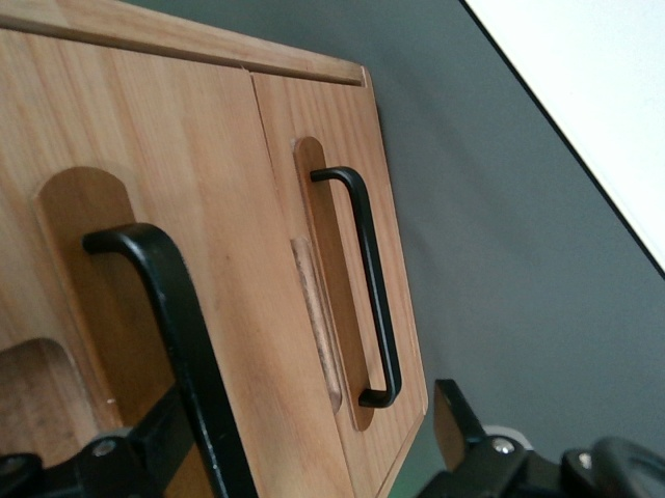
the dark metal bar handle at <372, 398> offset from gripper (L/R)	3 cm right
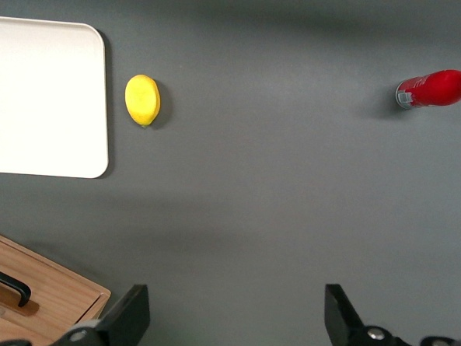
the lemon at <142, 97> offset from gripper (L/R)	18 cm left
